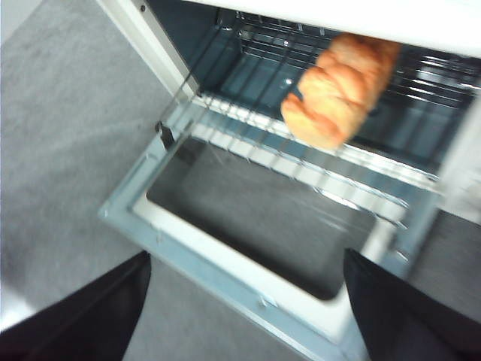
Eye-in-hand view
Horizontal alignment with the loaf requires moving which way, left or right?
right
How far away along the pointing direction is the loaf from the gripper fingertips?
approximately 0.148 metres
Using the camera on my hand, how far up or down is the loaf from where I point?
0.046 metres up
